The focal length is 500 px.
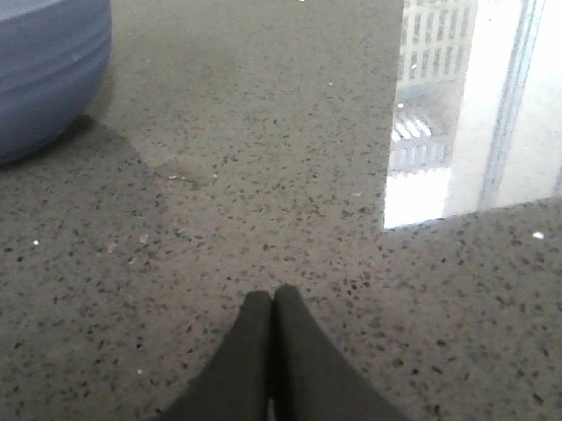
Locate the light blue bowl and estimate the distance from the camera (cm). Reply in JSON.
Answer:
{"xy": [18, 54], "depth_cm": 19.7}

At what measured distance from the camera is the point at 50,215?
0.679 ft

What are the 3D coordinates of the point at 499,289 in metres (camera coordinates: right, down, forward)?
(0.070, 0.025, 0.163)

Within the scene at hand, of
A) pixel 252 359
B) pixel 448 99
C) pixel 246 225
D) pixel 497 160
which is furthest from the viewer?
pixel 448 99

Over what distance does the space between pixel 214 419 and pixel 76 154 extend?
0.21 metres

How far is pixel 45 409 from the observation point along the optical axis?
140 millimetres

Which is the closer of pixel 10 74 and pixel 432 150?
pixel 10 74

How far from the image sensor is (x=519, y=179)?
20.6cm

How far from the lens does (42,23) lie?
0.644 feet

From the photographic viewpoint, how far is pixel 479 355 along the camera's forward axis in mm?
145

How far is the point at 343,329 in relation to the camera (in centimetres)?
15.4

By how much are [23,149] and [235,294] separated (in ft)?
0.46

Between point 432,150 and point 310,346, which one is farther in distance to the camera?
point 432,150

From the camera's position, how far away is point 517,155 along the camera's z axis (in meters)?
0.22

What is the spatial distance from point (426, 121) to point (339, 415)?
204mm

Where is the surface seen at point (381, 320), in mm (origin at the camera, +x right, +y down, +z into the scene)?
(31, 34, 156)

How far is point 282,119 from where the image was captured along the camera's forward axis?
259mm

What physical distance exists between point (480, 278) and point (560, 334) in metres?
0.03
